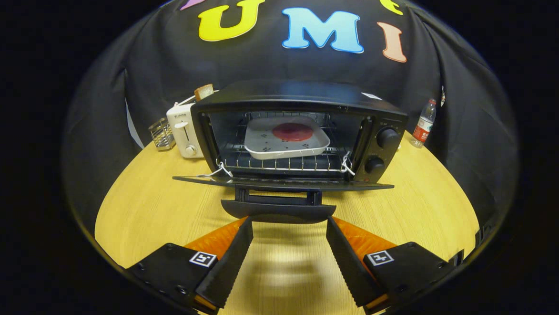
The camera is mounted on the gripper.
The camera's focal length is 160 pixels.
estimated depth of the spot at pixel x=350, y=164 (cm) ... 23.2
toaster oven in frame ... True
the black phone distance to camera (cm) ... Not in view
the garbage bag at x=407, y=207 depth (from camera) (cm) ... Not visible
direct distance the spot at pixel x=423, y=140–the white toaster at x=185, y=130 (cm) ... 72.1
